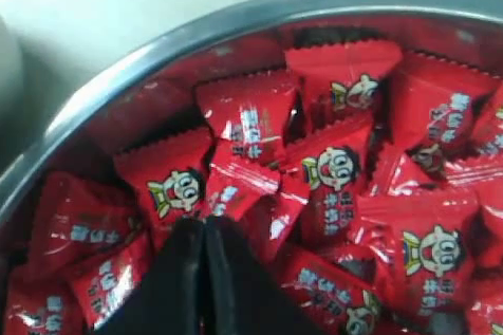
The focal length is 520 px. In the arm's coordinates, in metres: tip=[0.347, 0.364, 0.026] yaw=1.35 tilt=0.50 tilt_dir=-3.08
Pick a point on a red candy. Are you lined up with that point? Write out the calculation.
Red candy: pixel (247, 108)
Spot straight below the gripper: (224, 235)
Offset right in the picture ≈ 0.009 m
Offset up in the picture ≈ 0.037 m
Picture right, in the arm's axes = (cos(yaw), sin(yaw)) = (cos(1.35), sin(1.35)) = (0.219, 0.976)
Picture up, in the arm's axes = (-sin(yaw), cos(yaw)) = (-0.976, 0.219)
Move = offset right × picture right + offset up × picture up = 0.009 × (0.219, 0.976) + 0.037 × (-0.976, 0.219) = (-0.034, 0.017) m
Target = tip + move = (0.347, 0.364) + (-0.034, 0.017) = (0.313, 0.381) m
Distance to move = √((-0.034)² + 0.017²) = 0.038 m
Lined up (within 0.02 m)? 0.038 ≥ 0.02, so no
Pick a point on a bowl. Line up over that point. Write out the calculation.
Bowl: pixel (140, 100)
Spot straight below the gripper: (224, 235)
Offset right in the picture ≈ -0.020 m
Offset up in the picture ≈ 0.038 m
Picture right, in the arm's axes = (cos(yaw), sin(yaw)) = (cos(1.35), sin(1.35)) = (0.219, 0.976)
Picture up, in the arm's axes = (-sin(yaw), cos(yaw)) = (-0.976, 0.219)
Move = offset right × picture right + offset up × picture up = -0.020 × (0.219, 0.976) + 0.038 × (-0.976, 0.219) = (-0.041, -0.011) m
Target = tip + move = (0.347, 0.364) + (-0.041, -0.011) = (0.306, 0.353) m
Distance to move = √((-0.041)² + (-0.011)²) = 0.042 m
Lined up before the move (within 0.02 m)? 0.042 ≥ 0.02, so no
